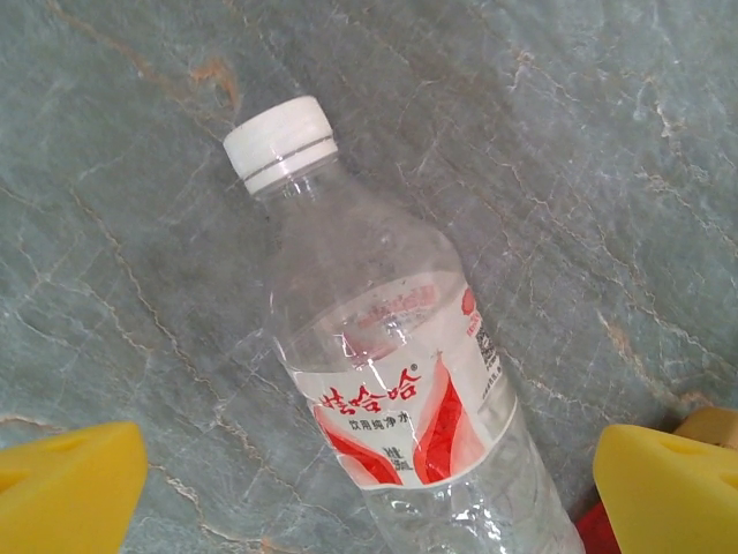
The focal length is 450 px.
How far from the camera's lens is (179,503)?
0.17m

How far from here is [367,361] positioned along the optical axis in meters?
0.12

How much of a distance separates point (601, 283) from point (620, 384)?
0.200 ft

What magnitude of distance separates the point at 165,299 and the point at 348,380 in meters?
0.08

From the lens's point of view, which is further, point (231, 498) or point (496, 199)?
point (496, 199)

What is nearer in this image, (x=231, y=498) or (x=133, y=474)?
(x=133, y=474)

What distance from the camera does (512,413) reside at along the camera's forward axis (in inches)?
5.90

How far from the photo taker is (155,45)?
15.5cm

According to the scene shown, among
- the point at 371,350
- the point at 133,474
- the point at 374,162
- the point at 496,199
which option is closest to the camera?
the point at 133,474

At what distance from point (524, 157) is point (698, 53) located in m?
0.15

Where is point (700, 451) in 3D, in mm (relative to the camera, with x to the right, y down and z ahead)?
(59, 30, 78)

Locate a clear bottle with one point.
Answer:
(381, 382)

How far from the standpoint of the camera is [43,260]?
0.15m

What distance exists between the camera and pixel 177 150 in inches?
6.28

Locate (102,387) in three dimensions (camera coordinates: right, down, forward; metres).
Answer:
(-0.089, 0.037, 0.154)

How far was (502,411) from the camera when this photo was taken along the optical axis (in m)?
0.15

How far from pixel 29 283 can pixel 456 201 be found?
165 millimetres

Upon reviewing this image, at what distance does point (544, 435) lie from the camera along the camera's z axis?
0.23 metres
